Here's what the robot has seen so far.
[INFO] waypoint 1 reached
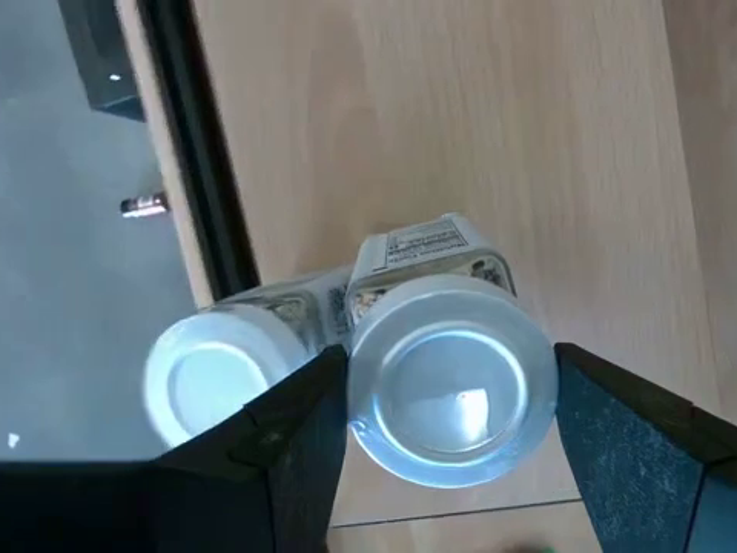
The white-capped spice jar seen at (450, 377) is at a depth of 3.7 in.
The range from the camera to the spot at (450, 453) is 3.8 in.
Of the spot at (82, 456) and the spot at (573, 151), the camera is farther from the spot at (82, 456).
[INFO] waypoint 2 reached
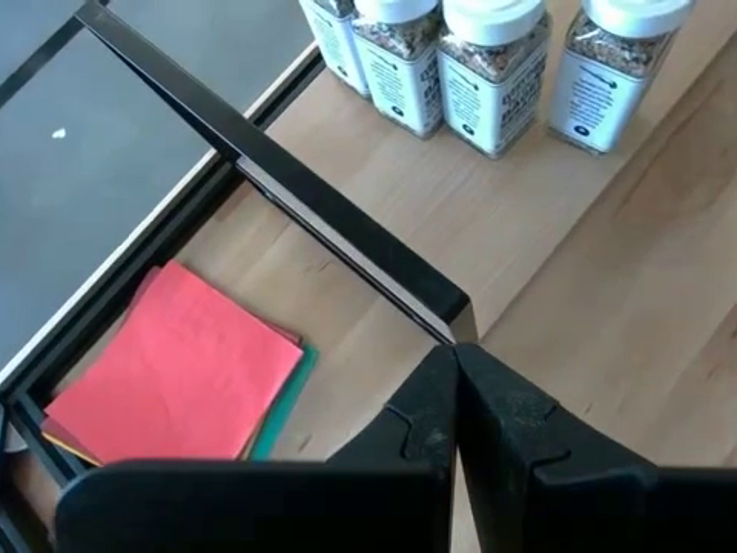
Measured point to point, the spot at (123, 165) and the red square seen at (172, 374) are 51.3 in apart.
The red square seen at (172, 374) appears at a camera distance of 13.1 in.
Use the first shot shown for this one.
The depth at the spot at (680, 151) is 7.6 in.
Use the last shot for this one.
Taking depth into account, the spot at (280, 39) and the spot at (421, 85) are 53.2 in apart.
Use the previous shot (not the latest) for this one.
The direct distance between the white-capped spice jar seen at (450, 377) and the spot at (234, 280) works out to 7.8 in.
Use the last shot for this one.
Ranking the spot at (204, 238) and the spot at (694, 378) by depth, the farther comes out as the spot at (204, 238).
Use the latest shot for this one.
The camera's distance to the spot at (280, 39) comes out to 57.0 in.
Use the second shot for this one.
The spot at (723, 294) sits 11.3 in from the camera.
